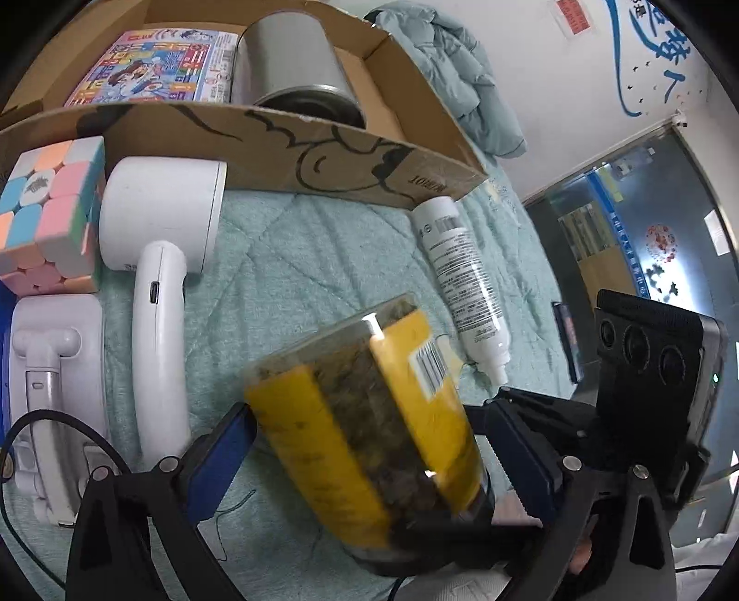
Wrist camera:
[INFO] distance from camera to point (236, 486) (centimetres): 11.2
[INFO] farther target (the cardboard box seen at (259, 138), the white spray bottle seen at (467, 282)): white spray bottle
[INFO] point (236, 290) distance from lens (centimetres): 14.4
